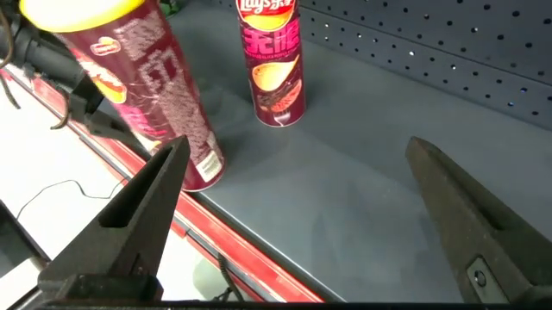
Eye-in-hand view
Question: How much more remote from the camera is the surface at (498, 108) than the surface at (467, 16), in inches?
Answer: roughly 1.8 inches

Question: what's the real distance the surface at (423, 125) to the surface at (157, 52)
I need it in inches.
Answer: roughly 11.9 inches

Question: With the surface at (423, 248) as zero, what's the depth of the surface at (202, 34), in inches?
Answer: roughly 8.7 inches

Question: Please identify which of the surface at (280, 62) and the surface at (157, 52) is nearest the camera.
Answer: the surface at (157, 52)

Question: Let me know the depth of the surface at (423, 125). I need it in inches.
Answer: roughly 13.3 inches

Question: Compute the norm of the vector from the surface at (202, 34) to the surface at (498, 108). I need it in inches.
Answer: roughly 17.4 inches

